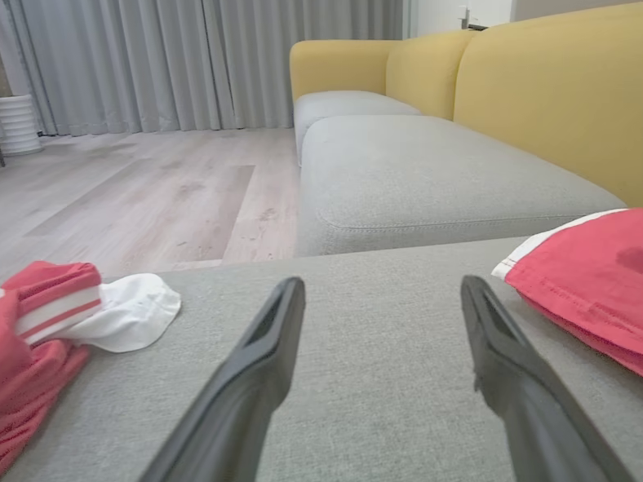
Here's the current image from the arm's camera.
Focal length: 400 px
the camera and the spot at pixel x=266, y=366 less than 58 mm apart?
Nope

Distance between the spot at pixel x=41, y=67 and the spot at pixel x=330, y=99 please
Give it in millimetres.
2538 mm

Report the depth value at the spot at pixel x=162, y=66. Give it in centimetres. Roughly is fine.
338 cm

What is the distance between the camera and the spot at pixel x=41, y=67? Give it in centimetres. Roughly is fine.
332 cm

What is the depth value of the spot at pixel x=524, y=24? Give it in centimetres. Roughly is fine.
112 cm

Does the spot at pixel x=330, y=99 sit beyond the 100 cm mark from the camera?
Yep

